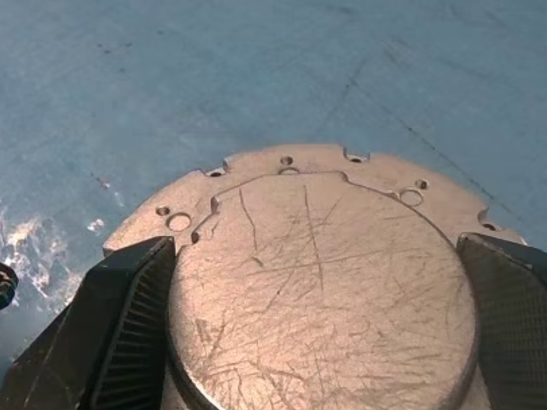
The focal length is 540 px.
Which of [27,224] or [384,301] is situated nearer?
[384,301]

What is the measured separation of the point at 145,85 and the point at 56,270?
0.320ft

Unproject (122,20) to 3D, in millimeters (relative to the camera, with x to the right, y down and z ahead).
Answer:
(-78, -95, 270)

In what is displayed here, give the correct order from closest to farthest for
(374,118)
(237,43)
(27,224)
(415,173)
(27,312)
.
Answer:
(415,173) < (27,312) < (27,224) < (374,118) < (237,43)

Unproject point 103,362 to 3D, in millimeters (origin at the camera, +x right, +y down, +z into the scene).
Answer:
(-22, 20, 68)

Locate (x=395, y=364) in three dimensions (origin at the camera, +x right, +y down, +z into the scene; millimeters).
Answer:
(19, 25, 85)

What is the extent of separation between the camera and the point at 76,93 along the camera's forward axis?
0.769ft

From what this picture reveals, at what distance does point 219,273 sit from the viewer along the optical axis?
100 mm

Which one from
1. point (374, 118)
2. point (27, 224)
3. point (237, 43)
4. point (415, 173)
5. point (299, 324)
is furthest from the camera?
point (237, 43)

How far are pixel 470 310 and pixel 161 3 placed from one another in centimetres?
24.2

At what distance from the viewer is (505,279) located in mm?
88

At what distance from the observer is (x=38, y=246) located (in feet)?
0.599

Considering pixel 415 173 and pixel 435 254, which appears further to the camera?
pixel 415 173

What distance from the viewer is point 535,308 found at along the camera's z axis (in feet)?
0.260

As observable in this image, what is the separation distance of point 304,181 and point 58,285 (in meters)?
0.101

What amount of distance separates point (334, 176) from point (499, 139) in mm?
114

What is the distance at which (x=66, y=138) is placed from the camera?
216 mm

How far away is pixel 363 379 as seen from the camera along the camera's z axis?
0.274ft

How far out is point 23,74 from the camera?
24.5 cm

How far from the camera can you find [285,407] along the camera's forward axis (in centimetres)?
8.1

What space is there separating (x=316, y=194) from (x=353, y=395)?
4.3 centimetres

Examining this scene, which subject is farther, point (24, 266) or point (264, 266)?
point (24, 266)
